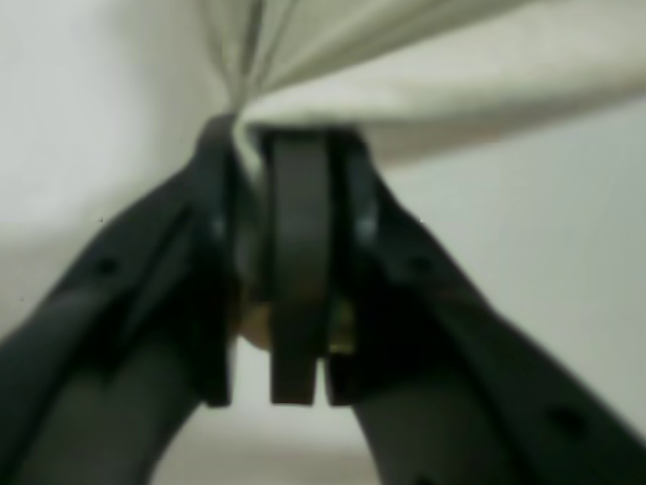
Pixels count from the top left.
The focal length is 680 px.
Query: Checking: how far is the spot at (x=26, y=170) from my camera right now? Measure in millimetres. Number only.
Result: 250
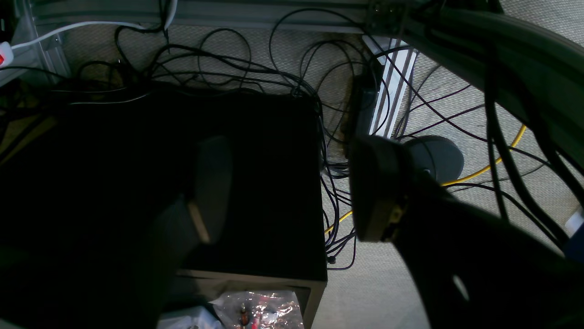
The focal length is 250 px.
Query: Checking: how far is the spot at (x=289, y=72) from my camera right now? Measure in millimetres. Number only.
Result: 596
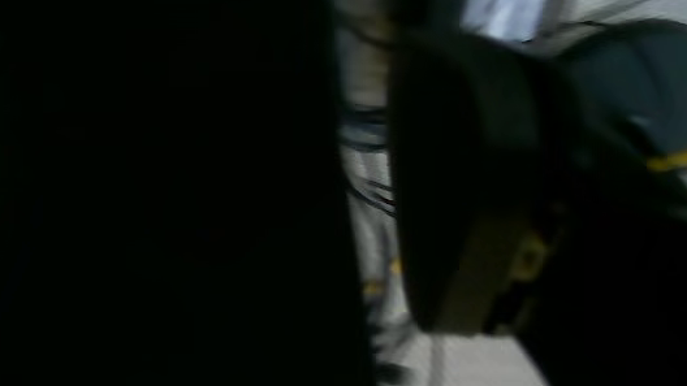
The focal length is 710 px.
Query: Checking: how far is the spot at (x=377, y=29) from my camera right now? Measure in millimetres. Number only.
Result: 688
